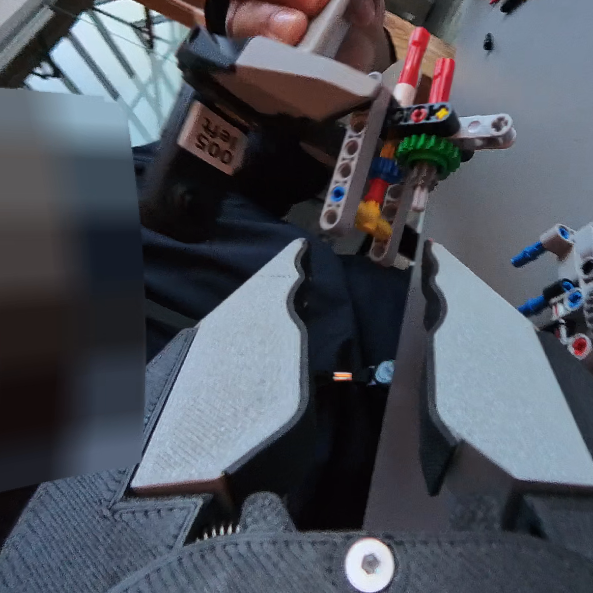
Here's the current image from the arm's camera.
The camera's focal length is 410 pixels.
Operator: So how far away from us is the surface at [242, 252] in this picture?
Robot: 39.3cm
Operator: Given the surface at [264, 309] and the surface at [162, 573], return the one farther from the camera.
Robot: the surface at [264, 309]
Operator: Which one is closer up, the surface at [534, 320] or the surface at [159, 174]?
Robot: the surface at [534, 320]
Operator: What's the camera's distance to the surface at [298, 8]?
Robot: 16.0cm
